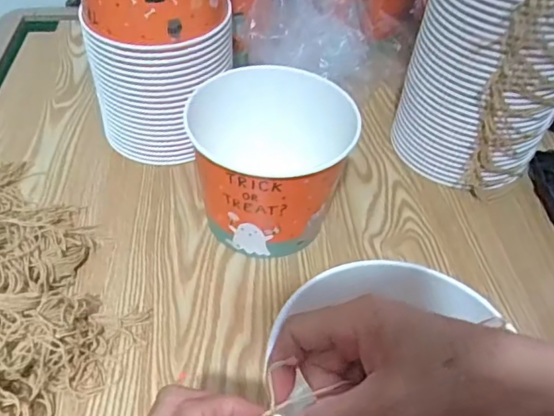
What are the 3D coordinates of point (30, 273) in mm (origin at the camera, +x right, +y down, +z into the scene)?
(-227, 60, 466)

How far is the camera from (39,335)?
16.13 inches

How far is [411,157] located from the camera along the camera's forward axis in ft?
2.154

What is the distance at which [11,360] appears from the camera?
404 mm

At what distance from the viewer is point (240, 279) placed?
521 mm

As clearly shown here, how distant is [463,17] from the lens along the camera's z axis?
20.68 inches

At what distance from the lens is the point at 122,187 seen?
0.597m

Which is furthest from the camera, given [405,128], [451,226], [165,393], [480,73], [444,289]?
[405,128]

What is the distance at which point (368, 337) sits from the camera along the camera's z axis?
25.9 cm

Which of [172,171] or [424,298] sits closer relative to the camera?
[424,298]

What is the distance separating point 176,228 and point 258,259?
0.319 ft

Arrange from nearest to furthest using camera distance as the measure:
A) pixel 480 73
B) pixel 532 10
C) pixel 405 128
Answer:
pixel 532 10 < pixel 480 73 < pixel 405 128

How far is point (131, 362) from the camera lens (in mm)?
452

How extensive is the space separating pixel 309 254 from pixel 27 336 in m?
0.280

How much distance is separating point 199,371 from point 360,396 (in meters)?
0.227

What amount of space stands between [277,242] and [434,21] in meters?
0.288

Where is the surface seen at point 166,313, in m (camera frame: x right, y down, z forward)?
(-0.105, 0.100, 0.487)

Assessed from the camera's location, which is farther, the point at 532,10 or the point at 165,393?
the point at 532,10

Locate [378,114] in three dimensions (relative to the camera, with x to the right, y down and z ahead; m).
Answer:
(0.140, -0.130, 0.733)

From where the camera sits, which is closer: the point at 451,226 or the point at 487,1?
the point at 487,1

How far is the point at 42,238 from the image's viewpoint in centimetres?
48.9

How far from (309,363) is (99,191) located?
384mm

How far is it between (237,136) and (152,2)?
0.160 metres
